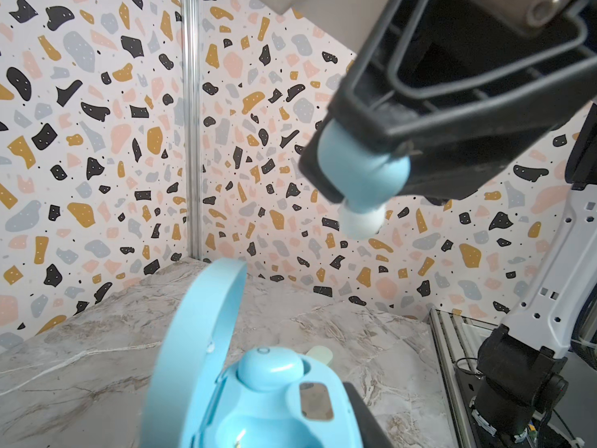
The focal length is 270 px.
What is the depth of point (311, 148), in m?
0.07
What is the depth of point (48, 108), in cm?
46.9
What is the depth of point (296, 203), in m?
0.77
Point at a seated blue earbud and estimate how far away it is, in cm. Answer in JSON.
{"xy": [271, 368], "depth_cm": 8.3}
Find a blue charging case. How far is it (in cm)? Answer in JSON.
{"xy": [260, 419], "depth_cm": 7.0}
